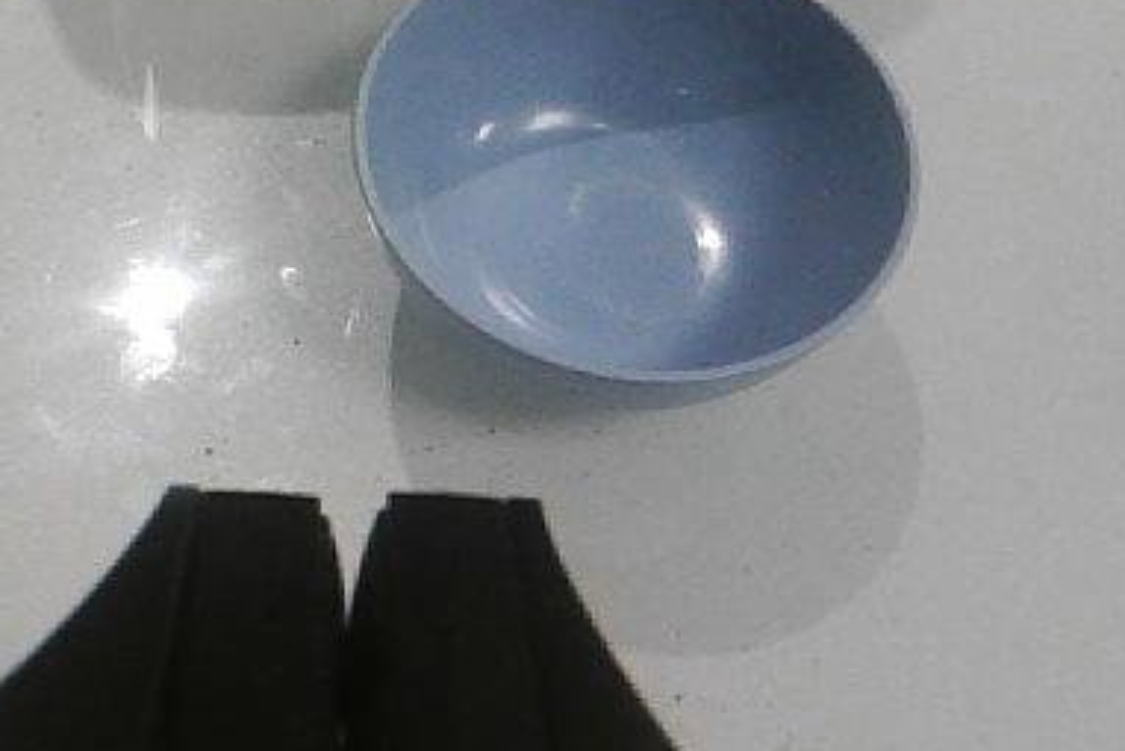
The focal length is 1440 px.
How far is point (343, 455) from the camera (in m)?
0.366
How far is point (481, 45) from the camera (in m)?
0.389
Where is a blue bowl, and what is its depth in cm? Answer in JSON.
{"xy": [637, 157], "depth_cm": 40.5}
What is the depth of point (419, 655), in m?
0.093
